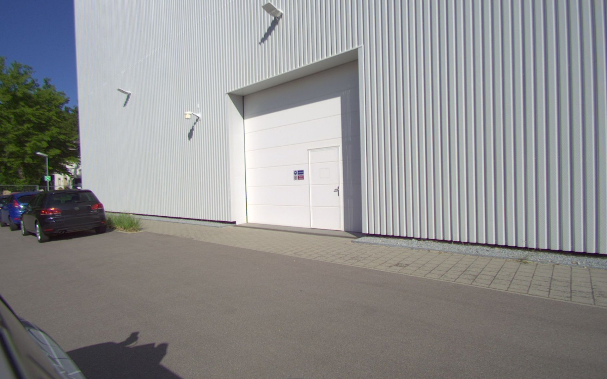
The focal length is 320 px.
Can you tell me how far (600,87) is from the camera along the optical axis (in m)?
4.72

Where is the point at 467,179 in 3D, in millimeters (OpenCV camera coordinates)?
(3149, -165, 5892)

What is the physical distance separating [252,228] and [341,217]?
3052mm

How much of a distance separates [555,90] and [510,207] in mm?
1940

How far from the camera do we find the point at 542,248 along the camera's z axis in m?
5.26

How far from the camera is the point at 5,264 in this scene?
263 inches

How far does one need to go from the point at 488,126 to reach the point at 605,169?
5.63 feet

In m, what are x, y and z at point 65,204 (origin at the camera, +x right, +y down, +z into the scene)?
(-6.80, 0.47, 9.19)

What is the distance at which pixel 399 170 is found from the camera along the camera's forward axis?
22.1 ft

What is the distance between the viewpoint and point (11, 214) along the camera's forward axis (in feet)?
39.8

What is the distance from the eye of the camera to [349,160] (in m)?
8.29

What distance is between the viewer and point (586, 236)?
15.8 ft

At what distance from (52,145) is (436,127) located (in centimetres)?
3919

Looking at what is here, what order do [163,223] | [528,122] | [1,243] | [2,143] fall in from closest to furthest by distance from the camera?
[528,122]
[1,243]
[163,223]
[2,143]

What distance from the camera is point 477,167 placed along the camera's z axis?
577 cm

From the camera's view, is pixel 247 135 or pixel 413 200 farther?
pixel 247 135

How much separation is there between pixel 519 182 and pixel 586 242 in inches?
49.0

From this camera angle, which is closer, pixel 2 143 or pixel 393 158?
pixel 393 158

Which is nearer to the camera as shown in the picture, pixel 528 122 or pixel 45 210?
pixel 528 122

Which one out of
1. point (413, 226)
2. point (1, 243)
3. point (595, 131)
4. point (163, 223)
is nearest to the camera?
point (595, 131)

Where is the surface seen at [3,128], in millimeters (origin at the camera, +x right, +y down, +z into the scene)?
(-30385, -6038, 32437)

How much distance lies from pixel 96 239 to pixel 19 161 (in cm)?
2982

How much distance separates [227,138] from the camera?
1059 centimetres
